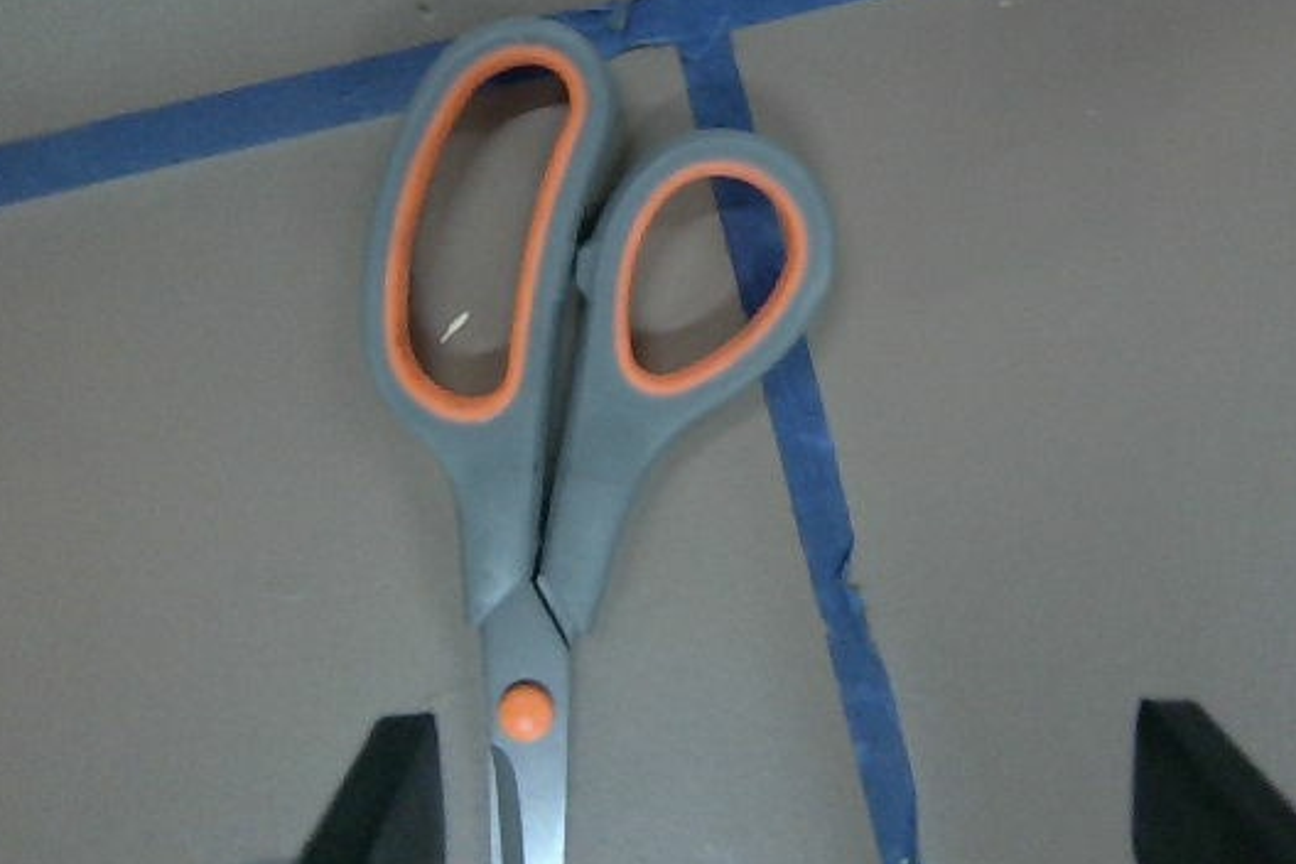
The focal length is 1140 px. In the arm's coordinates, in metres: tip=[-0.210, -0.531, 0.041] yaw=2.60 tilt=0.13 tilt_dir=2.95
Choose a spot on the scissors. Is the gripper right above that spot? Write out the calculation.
Scissors: pixel (538, 514)
Spot straight below the gripper: (729, 625)
Offset right in the image ~ -0.034 m
Offset up in the image ~ 0.023 m
Image right, in the arm's axes = (cos(yaw), sin(yaw)) = (cos(2.60), sin(2.60)) = (-0.857, 0.516)
Image up, in the arm's axes = (-sin(yaw), cos(yaw)) = (-0.516, -0.857)
Move = offset right * image right + offset up * image up = -0.034 * (-0.857, 0.516) + 0.023 * (-0.516, -0.857) = (0.017, -0.037) m
Target = tip + move = (-0.210, -0.531) + (0.017, -0.037) = (-0.193, -0.568) m
Distance to move = sqrt(0.017**2 + (-0.037)**2) = 0.041 m
Lined up (within 0.02 m)? 0.041 >= 0.02, so no
